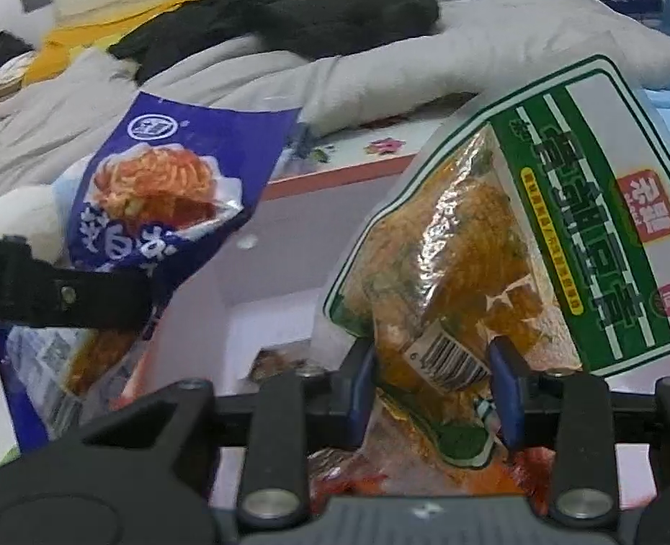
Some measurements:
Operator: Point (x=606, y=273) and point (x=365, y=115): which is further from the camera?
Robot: point (x=365, y=115)
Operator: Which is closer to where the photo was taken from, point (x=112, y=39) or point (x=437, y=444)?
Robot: point (x=437, y=444)
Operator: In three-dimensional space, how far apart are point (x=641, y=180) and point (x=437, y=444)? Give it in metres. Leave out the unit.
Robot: 0.094
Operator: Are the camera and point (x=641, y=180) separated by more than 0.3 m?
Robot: No.
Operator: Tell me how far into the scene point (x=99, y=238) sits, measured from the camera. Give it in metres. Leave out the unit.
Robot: 0.212
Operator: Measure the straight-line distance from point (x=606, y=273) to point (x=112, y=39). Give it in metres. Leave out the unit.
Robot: 1.848
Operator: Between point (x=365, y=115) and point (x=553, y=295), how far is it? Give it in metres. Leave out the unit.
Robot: 0.647
